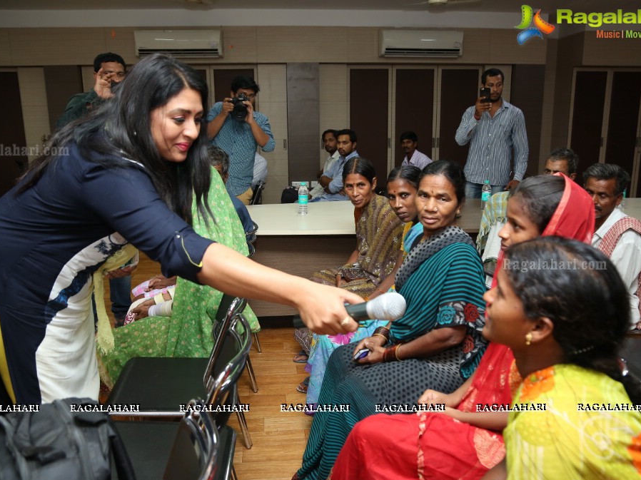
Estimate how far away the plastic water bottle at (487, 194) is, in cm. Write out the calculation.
Opposite edges: (485, 179), (483, 209)
True size ≈ 21.7 cm
Apparent size = √((485 − 483)² + (209 − 179)²) = 30 px
Focal length ≈ 510 px
Depth = focal length × true size ÷ apparent size = 510 × 21.7 ÷ 30 = 368.9 cm
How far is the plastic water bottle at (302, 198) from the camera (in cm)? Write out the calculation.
Opposite edges: (302, 182), (302, 215)
True size ≈ 21.9 cm
Apparent size = 215 − 182 = 33 px
Depth = focal length × true size ÷ apparent size = 510 × 21.9 ÷ 33 = 338.5 cm
